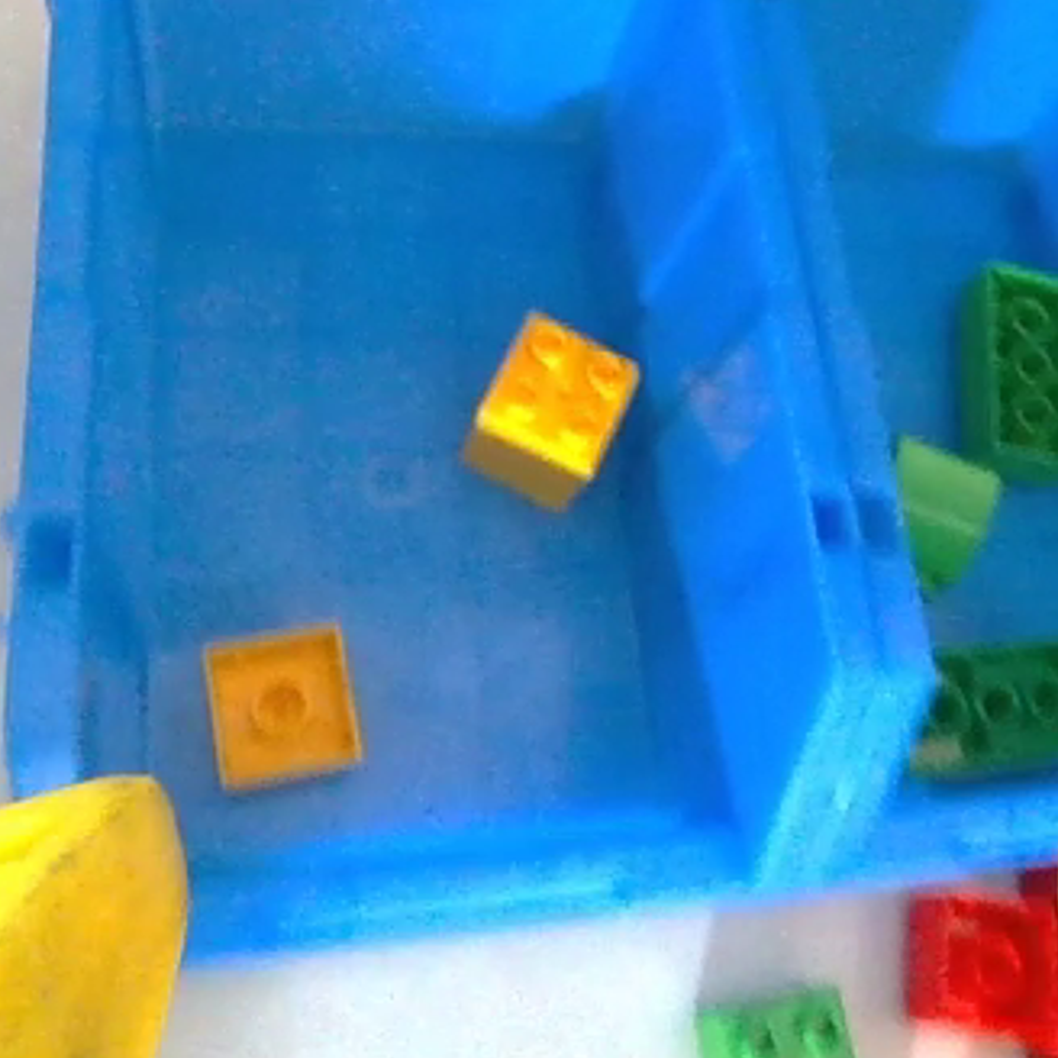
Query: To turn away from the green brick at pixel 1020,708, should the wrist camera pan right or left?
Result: Left
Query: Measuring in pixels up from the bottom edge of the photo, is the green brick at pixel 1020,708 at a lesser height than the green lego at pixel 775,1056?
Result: No
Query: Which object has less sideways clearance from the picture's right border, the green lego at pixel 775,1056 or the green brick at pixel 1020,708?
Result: The green brick
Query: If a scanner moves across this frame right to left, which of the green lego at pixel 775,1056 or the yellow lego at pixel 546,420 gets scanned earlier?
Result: The green lego
